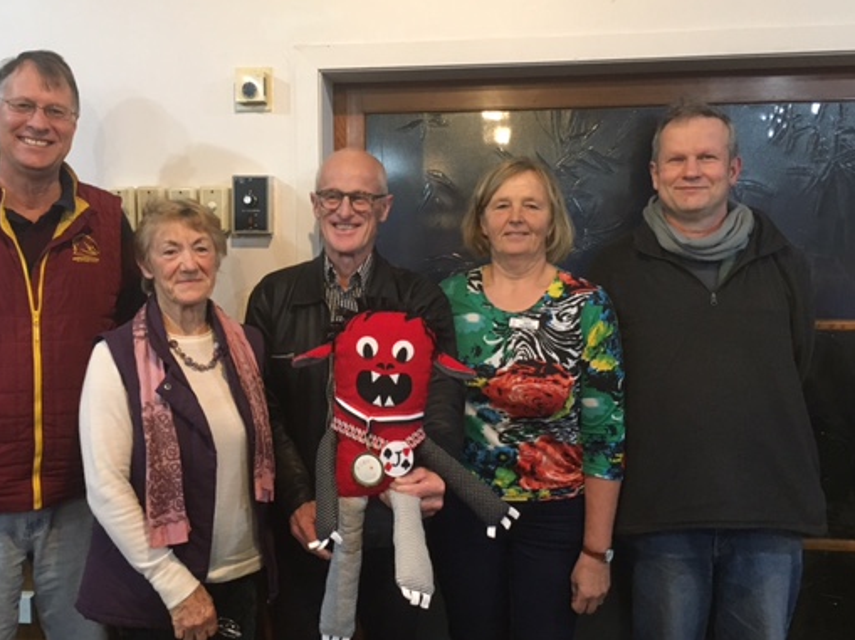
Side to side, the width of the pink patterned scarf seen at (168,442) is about 23cm.
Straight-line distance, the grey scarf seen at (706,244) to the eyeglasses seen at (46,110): 129cm.
